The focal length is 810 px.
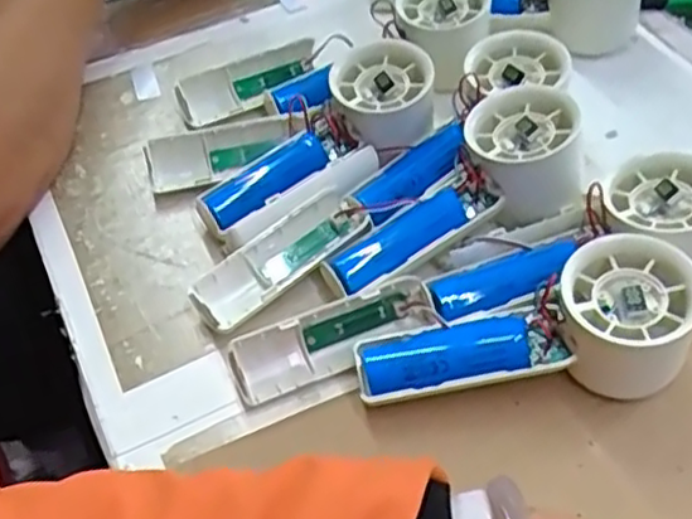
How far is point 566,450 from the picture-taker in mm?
357

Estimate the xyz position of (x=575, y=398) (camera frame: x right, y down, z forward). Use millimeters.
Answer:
(103, 63, 366)

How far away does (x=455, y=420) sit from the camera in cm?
36.8

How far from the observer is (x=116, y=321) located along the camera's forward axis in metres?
0.41

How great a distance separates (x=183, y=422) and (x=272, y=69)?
24.8 centimetres

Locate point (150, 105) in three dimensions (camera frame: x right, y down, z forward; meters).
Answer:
(-0.127, -0.100, 0.519)

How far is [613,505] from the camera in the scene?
0.34m

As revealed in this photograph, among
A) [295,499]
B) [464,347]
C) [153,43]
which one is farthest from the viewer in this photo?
[153,43]

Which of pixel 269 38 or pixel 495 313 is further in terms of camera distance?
pixel 269 38

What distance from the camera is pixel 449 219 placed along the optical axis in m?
0.41

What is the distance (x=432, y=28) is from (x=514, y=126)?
0.11 m

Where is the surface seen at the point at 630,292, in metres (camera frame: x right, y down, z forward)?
(0.124, 0.014, 0.352)

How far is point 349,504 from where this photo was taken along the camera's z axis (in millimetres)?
256

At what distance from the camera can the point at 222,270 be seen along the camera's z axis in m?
0.41

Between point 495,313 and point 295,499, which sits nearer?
point 295,499

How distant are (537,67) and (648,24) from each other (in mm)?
147

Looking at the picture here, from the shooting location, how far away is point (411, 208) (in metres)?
0.42

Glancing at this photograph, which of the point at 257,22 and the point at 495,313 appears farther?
the point at 257,22

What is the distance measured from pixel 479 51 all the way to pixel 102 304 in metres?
0.25

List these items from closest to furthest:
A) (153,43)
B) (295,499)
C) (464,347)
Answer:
(295,499) < (464,347) < (153,43)

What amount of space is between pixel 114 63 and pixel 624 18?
0.34 meters

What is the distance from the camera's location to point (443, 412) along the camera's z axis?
36.9 cm

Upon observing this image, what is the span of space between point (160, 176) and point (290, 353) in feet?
0.49
